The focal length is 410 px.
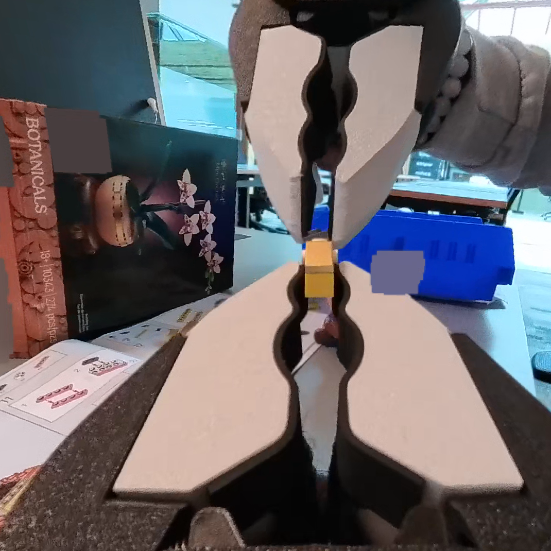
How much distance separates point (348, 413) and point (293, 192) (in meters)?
0.087

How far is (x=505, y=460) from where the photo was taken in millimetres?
62

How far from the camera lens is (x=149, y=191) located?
16.34 inches

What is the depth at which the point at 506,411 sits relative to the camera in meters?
0.070

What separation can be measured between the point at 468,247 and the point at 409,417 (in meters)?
0.507

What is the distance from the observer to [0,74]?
0.421m

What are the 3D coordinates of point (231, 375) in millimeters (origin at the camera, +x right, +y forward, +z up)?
(-8, 85, -21)

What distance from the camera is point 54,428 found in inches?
10.25

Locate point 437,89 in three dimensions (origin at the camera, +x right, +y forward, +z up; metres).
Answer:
(0.060, 0.148, 0.066)

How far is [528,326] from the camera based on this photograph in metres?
2.405

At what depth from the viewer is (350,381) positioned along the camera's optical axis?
81 millimetres

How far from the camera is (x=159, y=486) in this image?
0.065m

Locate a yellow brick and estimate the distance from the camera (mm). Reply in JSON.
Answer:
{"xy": [319, 280], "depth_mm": 115}

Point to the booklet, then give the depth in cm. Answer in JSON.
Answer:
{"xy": [59, 382], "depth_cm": 30.4}

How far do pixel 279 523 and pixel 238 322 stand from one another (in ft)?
0.424
